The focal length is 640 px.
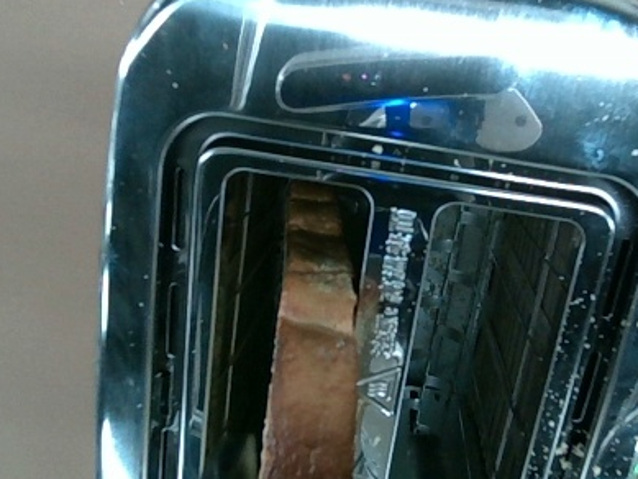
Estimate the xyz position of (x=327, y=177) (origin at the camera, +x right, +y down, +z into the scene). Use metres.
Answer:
(0.002, -0.015, 0.151)

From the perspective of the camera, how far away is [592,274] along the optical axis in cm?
15.0

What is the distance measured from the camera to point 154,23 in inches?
5.76

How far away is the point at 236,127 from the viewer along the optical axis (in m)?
0.149

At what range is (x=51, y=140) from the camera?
351 millimetres

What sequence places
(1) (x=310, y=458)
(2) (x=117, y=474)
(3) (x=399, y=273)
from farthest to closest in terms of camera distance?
(2) (x=117, y=474)
(3) (x=399, y=273)
(1) (x=310, y=458)

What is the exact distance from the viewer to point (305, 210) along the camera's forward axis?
0.178 m

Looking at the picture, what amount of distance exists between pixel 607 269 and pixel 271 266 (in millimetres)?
94

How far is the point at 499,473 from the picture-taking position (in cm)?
18.4

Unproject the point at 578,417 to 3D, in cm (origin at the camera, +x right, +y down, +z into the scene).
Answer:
(6.8, 4.7, 16.1)

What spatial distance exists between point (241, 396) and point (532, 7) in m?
0.132

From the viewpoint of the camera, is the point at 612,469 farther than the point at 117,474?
No

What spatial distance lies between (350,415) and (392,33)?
0.082m

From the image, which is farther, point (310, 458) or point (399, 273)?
point (399, 273)

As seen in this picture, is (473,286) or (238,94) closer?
(238,94)

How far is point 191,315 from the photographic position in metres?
0.169

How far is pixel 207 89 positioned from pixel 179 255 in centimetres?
4.2

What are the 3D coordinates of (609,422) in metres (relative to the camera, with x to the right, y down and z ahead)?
(0.076, 0.048, 0.160)

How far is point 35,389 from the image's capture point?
0.402 metres

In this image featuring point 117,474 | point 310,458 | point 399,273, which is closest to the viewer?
point 310,458

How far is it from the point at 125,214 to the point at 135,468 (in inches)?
2.93

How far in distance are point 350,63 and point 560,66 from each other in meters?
0.046

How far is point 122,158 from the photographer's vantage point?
0.515 feet
